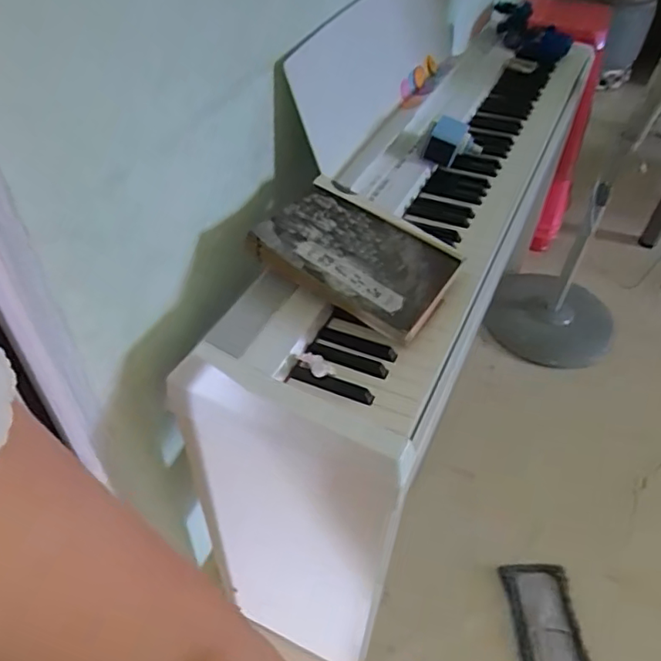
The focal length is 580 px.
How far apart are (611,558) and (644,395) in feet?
1.466

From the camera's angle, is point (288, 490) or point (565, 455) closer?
point (288, 490)

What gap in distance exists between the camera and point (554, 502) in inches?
52.71

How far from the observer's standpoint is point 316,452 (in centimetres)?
59.3

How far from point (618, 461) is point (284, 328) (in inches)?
41.93

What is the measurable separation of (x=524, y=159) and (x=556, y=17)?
622 mm

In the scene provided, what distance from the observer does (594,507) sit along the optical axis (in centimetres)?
132.3

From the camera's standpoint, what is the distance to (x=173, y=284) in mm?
696

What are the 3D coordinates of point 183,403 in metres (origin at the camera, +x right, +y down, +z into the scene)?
(-0.160, 0.079, 0.635)

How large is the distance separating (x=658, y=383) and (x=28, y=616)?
1.603 metres

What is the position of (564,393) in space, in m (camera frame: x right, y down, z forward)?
(0.616, 0.167, 1.530)

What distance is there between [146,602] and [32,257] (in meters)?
0.294

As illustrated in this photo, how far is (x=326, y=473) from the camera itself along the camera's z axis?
23.56 inches

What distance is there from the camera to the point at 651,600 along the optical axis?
1212mm

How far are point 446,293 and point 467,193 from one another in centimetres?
26.0

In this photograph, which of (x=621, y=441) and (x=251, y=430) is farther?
(x=621, y=441)

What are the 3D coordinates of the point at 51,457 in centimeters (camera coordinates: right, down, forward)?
(-11.4, 5.2, 24.0)

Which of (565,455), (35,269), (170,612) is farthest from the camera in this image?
(565,455)

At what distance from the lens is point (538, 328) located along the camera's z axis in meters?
1.618

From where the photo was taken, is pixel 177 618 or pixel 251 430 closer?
pixel 177 618

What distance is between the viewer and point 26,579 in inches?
9.54

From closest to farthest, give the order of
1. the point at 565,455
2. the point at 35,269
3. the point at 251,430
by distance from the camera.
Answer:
the point at 35,269 → the point at 251,430 → the point at 565,455

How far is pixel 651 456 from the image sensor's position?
1.390 meters
